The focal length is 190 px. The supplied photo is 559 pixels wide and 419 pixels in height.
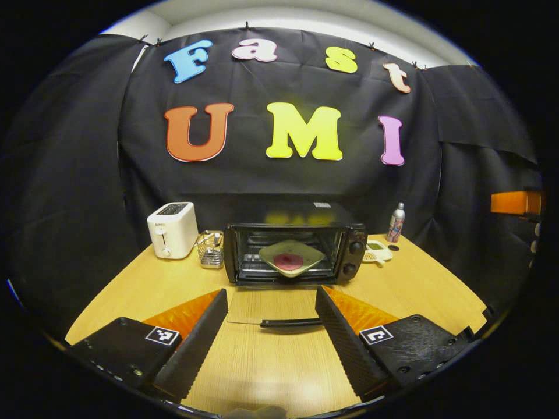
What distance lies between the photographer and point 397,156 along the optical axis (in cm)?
74.0

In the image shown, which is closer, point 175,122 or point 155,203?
point 175,122

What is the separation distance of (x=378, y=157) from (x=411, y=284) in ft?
2.027

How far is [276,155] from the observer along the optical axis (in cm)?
69.3

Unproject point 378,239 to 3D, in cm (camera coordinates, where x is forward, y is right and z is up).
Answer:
(66.0, 39.5, -13.3)

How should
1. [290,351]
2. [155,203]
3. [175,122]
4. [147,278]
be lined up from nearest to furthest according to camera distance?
[290,351]
[147,278]
[175,122]
[155,203]

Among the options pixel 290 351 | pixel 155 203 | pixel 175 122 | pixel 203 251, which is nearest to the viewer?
pixel 290 351

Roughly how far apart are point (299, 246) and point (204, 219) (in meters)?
0.432

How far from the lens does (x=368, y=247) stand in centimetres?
58.2

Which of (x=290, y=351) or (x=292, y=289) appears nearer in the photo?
(x=290, y=351)

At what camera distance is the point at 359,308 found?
98mm

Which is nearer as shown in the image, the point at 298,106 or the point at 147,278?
the point at 147,278

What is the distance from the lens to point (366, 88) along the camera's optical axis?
63.8cm

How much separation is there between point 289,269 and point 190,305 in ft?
1.035

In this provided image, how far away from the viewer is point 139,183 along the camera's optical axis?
2.096 feet

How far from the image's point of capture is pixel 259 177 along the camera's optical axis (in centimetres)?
70.4

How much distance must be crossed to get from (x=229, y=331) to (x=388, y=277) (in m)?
0.433

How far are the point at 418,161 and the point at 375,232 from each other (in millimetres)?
500

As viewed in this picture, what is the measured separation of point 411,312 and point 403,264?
0.748 ft

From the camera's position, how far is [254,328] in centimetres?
28.4

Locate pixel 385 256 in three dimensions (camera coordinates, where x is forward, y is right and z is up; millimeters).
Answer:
(510, 340, -169)

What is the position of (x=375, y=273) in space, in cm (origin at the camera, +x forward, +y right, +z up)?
(45.3, 27.6, -20.4)

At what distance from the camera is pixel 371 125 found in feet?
2.282
